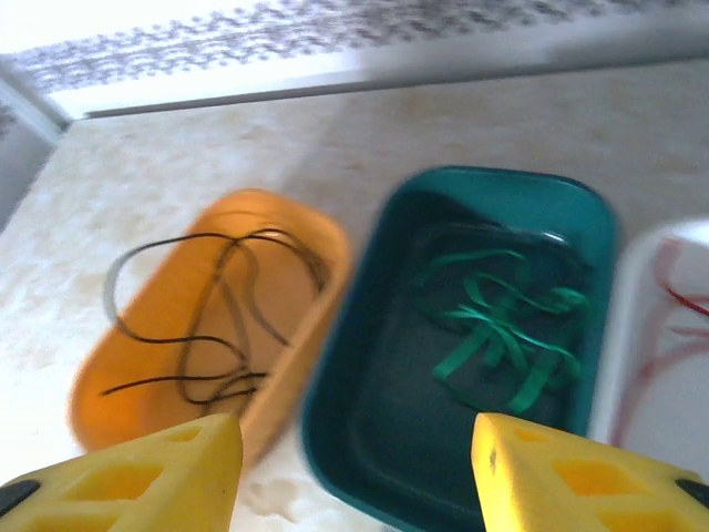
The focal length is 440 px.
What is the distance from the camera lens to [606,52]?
42.7 cm

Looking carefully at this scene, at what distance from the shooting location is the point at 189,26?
0.51 meters

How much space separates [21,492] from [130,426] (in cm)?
34.4

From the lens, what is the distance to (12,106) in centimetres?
66.3

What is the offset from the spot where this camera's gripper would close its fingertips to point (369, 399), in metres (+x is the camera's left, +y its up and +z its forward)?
(-0.011, -0.062, 0.237)

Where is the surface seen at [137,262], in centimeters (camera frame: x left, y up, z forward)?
(24.3, 1.0, 48.6)

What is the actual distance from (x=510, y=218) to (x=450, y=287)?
0.07 meters

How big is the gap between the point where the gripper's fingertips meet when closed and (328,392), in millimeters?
209

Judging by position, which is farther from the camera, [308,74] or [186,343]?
[308,74]

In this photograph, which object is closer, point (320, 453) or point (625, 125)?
point (320, 453)

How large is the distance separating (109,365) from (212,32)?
0.39m

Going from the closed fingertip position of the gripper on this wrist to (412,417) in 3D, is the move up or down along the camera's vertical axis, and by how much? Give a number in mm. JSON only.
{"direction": "down", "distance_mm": 71}

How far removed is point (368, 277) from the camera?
322mm

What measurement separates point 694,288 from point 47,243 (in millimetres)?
681

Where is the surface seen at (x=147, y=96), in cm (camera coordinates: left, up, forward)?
(30.1, 25.3, 62.9)

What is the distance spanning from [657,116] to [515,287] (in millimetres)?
204

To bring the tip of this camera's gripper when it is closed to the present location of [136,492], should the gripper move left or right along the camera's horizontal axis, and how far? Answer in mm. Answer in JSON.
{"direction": "left", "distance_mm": 37}

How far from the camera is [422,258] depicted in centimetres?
37.2

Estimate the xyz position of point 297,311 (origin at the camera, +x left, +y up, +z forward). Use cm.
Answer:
(5.1, -3.7, 38.8)

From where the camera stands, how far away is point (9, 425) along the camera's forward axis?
432mm

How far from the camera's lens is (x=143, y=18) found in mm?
513

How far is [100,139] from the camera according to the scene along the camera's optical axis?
2.074 feet

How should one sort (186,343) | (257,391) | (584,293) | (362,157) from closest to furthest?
(584,293) → (257,391) → (186,343) → (362,157)

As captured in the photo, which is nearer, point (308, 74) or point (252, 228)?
point (252, 228)

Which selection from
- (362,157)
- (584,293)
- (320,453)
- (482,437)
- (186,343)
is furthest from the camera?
(362,157)

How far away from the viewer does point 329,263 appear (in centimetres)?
39.6

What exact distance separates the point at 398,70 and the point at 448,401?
0.37 meters
